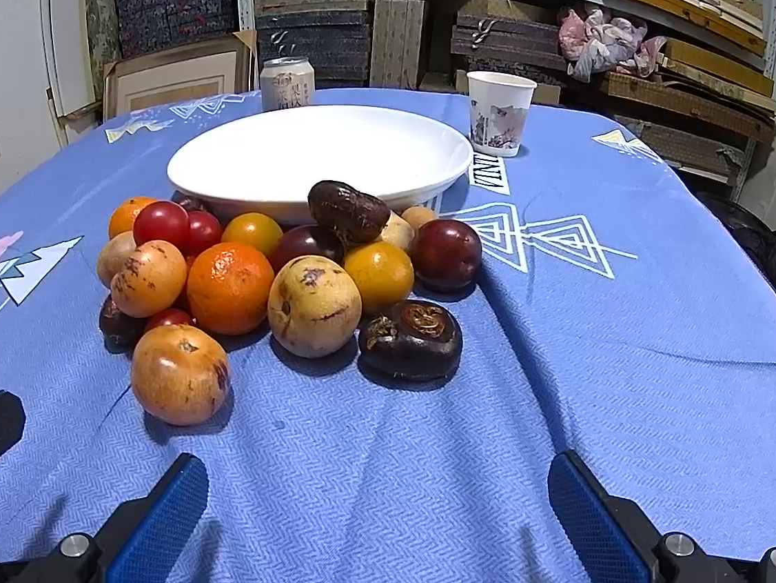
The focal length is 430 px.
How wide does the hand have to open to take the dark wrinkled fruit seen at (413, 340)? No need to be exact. From the image, the width of the dark wrinkled fruit seen at (413, 340) is estimated at 4 centimetres.
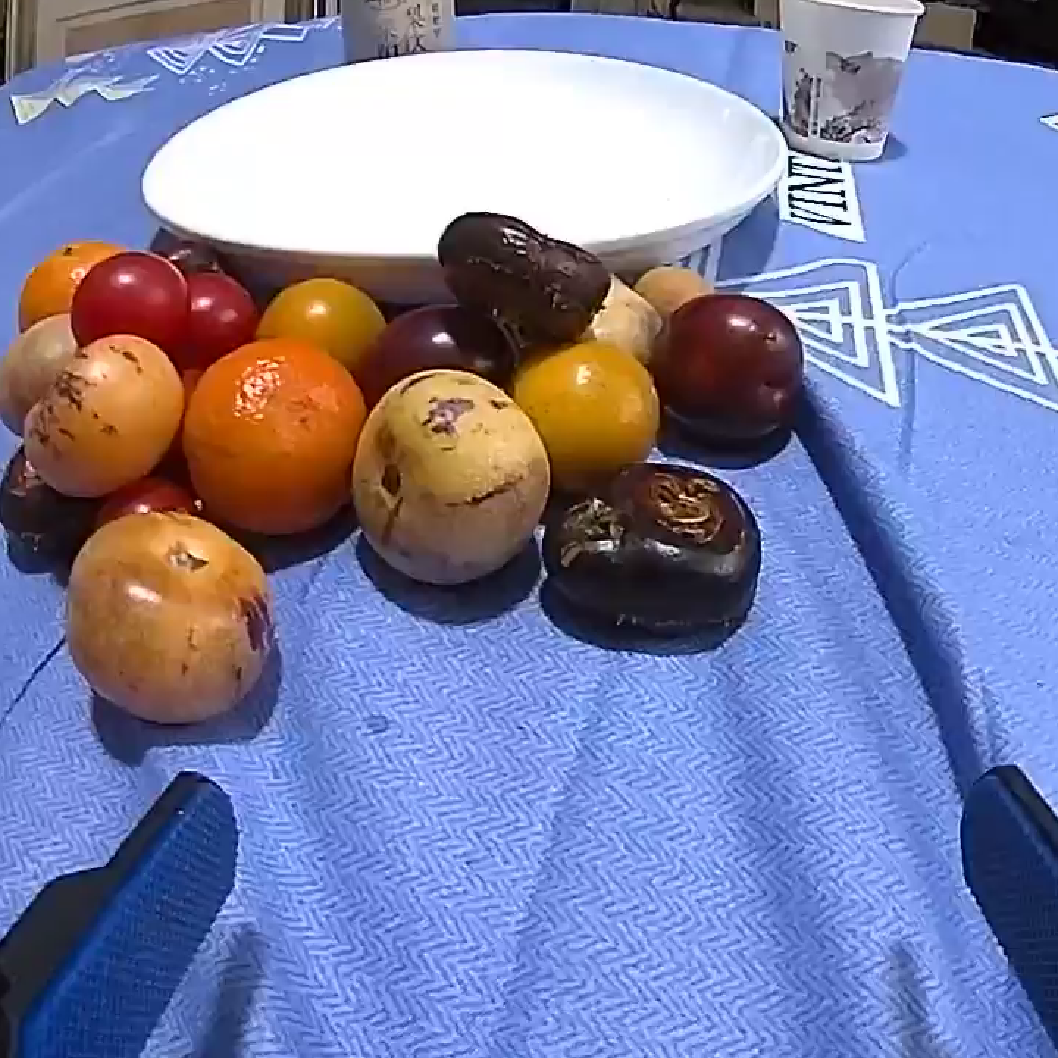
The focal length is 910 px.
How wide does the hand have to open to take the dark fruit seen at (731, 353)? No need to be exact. From the image, the width of the dark fruit seen at (731, 353) is estimated at 4 centimetres.
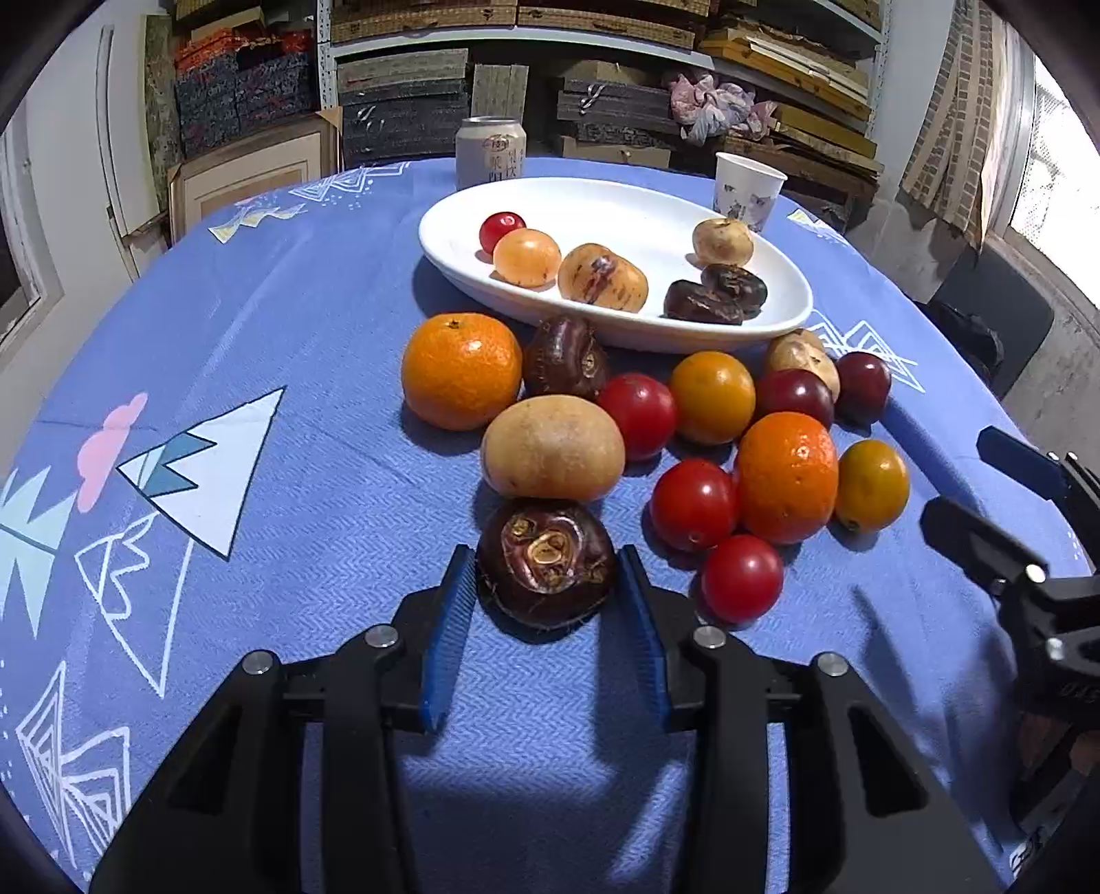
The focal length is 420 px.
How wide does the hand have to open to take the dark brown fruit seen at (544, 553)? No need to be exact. From the image, the width of the dark brown fruit seen at (544, 553) is estimated at 4 centimetres.
